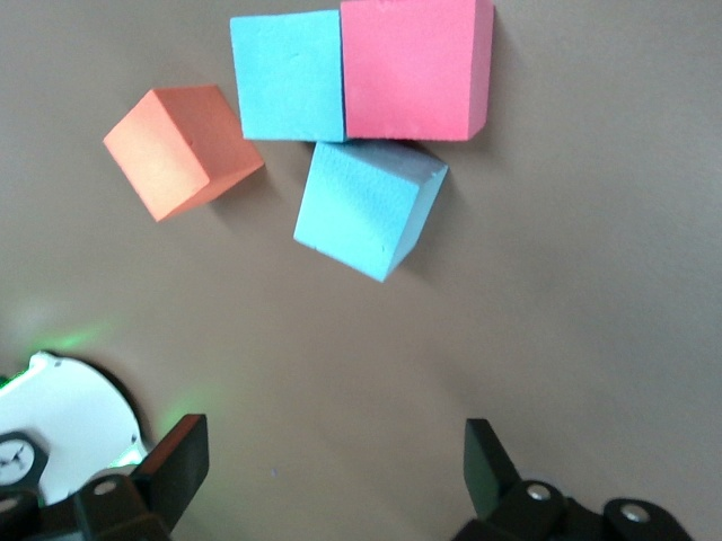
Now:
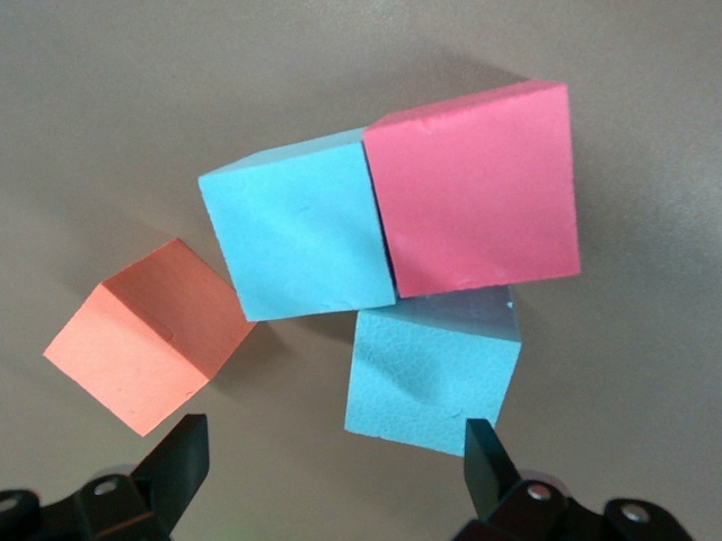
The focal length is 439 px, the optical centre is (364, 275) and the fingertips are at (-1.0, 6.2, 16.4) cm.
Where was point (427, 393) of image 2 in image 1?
[352, 216]
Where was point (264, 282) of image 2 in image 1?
[260, 107]
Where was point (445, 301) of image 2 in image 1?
[384, 156]
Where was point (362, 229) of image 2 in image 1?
[330, 78]
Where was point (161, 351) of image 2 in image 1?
[183, 151]
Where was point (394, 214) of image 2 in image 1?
[352, 70]
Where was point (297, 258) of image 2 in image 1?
[284, 93]
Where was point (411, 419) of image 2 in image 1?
[339, 237]
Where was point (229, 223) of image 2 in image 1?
[245, 57]
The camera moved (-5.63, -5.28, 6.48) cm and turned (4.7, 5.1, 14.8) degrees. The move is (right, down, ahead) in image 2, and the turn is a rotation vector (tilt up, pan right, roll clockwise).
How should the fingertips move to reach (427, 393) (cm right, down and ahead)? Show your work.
Same point in image 1: (352, 216)
Lens distortion: small
Without the rotation = (352, 216) rotated by (-4.7, -5.1, -14.8) degrees = (303, 262)
Parallax in y = 262 − 393 = -131 px
Pixels from centre = 262 − 275 = -13 px
Depth = (focal length × move down − pixels from centre × move ahead) ÷ parallax = (439 × (-5.28) − (-13) × 6.48) ÷ (-131) = (-2317.92 − (-84.24)) ÷ (-131) = -2233.68 ÷ (-131) = 17.1 cm
Right of the camera = (x − centre x) × depth ÷ focal length = (427 − 364) × 17.1 ÷ 439 = 2.5 cm
Down from the camera = (y − centre y) × depth ÷ focal length = (393 − 275) × 17.1 ÷ 439 = 4.6 cm
From the fingertips = (right, down, depth) − fingertips = (2.5, 4.6, 17.1) − (-1.0, 6.2, 16.4) = (3.5, -1.6, 0.7) cm
If I closed now, would that point be between the fingertips? maybe
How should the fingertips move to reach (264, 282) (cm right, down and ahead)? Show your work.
Same point in image 1: (260, 107)
Lens distortion: small
Without the rotation = (260, 107) rotated by (-4.7, -5.1, -14.8) degrees = (186, 179)
Parallax in y = 179 − 282 = -103 px
Pixels from centre = 179 − 275 = -96 px
Depth = (focal length × move down − pixels from centre × move ahead) ÷ parallax = (439 × (-5.28) − (-96) × 6.48) ÷ (-103) = (-2317.92 − (-622.08)) ÷ (-103) = -1695.84 ÷ (-103) = 16.5 cm
Right of the camera = (x − centre x) × depth ÷ focal length = (264 − 364) × 16.5 ÷ 439 = -3.8 cm
Down from the camera = (y − centre y) × depth ÷ focal length = (282 − 275) × 16.5 ÷ 439 = 0.3 cm
From the fingertips = (right, down, depth) − fingertips = (-3.8, 0.3, 16.5) − (-1.0, 6.2, 16.4) = (-2.8, -5.9, 0.1) cm
If I closed now, would that point be between the fingertips? no
